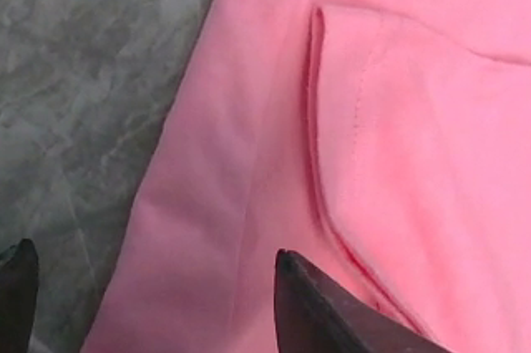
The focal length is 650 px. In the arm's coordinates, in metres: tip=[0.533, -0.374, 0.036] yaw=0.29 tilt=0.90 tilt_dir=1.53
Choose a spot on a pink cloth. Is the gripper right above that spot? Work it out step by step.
Pink cloth: at (400, 113)
Going straight down, the gripper lands at: (133, 253)
Offset right in the image: about 0.076 m
Offset up in the image: about 0.038 m
Image right, in the arm's axes = (cos(yaw), sin(yaw)) = (cos(0.29), sin(0.29)) = (0.958, 0.286)
Image up, in the arm's axes = (-sin(yaw), cos(yaw)) = (-0.286, 0.958)
Move = offset right * image right + offset up * image up = 0.076 * (0.958, 0.286) + 0.038 * (-0.286, 0.958) = (0.062, 0.058) m
New position = tip + move = (0.533, -0.374) + (0.062, 0.058) = (0.595, -0.316) m
Length of the move = sqrt(0.062^2 + 0.058^2) = 0.085 m
Lined up (within 0.02 m)? 0.085 >= 0.02, so no
